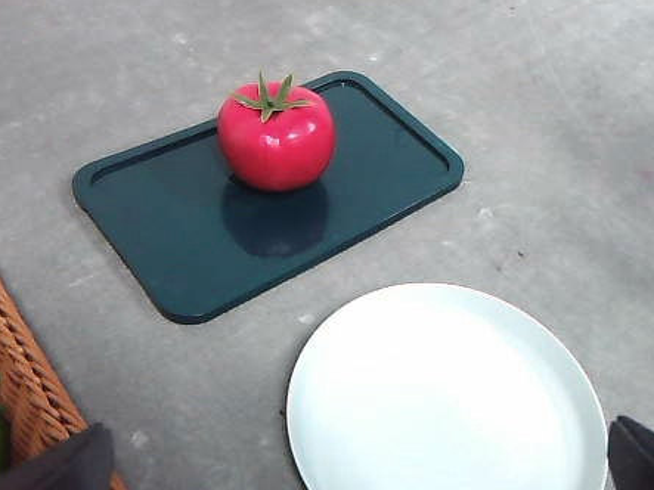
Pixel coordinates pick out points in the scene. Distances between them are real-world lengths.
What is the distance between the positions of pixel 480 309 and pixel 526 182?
15.7 cm

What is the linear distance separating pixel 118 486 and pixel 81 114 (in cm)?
35.1

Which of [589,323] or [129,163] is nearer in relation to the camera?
[589,323]

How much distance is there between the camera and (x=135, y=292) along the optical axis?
444mm

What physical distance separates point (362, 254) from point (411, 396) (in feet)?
0.390

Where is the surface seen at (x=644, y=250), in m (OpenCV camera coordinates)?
(0.243, 0.004, 0.503)

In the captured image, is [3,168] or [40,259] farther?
[3,168]

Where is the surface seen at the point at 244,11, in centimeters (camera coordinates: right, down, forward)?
(-8.1, -23.2, 68.5)

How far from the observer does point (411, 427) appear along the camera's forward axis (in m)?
0.388

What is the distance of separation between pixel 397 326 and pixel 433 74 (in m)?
0.302

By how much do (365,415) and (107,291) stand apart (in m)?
0.187

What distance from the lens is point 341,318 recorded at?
0.425 meters

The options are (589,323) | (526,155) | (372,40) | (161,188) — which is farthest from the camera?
(372,40)

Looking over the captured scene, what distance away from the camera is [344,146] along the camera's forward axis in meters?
0.554

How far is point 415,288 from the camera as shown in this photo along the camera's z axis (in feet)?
1.440

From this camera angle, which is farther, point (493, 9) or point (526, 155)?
point (493, 9)

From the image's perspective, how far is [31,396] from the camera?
12.82 inches

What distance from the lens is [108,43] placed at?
0.630 meters

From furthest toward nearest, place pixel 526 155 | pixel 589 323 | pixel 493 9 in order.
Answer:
1. pixel 493 9
2. pixel 526 155
3. pixel 589 323

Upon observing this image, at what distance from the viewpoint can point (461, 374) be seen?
0.414 meters

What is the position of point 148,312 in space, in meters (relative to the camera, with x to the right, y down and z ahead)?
(-0.114, 0.043, 0.435)

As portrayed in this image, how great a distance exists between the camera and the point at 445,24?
700mm

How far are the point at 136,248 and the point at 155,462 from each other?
155 mm
